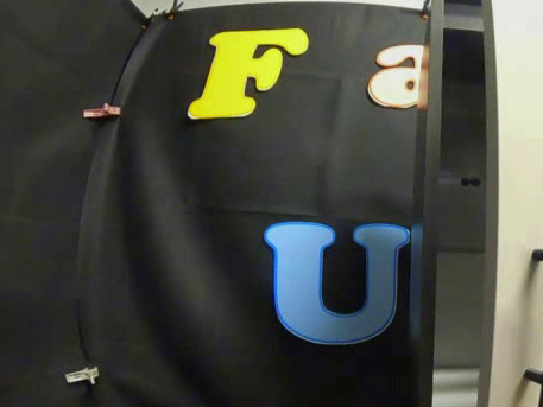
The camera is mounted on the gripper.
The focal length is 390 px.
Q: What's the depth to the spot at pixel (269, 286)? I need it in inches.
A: 32.4
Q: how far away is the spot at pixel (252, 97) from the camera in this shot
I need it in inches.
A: 36.4
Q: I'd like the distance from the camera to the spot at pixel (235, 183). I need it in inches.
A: 34.8
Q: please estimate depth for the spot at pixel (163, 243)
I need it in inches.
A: 35.4
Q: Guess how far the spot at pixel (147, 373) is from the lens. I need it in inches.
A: 33.9
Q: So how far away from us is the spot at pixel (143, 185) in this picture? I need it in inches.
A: 36.6
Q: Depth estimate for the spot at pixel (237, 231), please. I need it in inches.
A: 34.0
